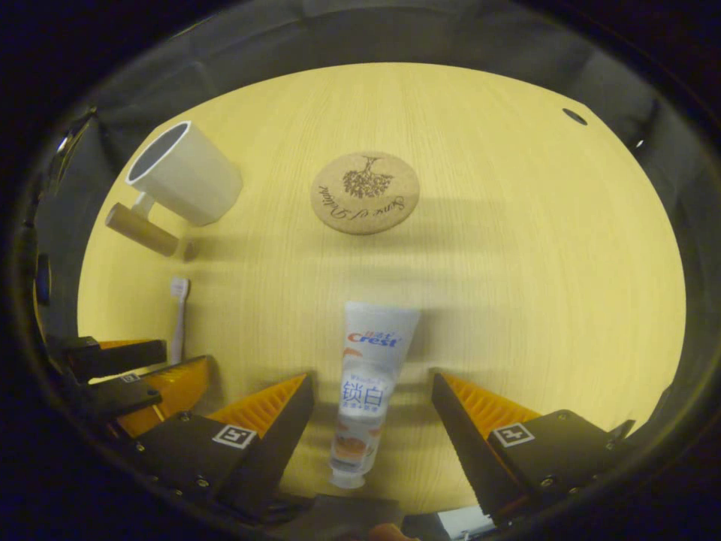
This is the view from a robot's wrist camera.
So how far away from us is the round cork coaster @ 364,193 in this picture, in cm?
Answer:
19.4 cm
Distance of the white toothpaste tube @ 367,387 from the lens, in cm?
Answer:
13.3 cm
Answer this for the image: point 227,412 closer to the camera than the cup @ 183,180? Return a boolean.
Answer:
True
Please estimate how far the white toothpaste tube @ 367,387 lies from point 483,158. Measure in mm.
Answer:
250 mm
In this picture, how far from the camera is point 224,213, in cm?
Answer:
20.4 cm
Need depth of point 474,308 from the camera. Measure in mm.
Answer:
159 mm
